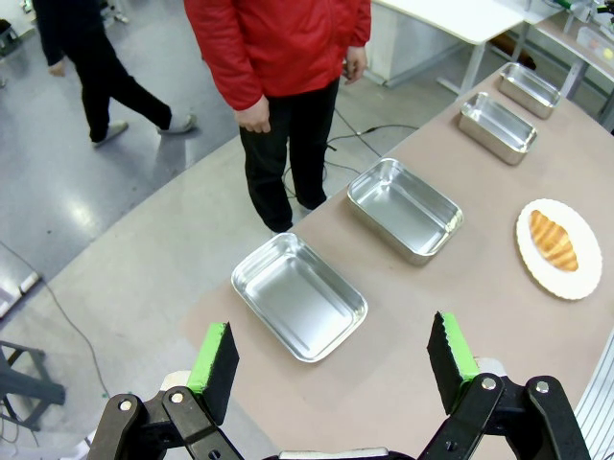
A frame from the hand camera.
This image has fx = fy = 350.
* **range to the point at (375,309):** 52.8 cm
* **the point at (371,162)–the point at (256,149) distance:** 91.2 cm
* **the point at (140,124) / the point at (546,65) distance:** 330.6 cm
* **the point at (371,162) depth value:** 182.2 cm
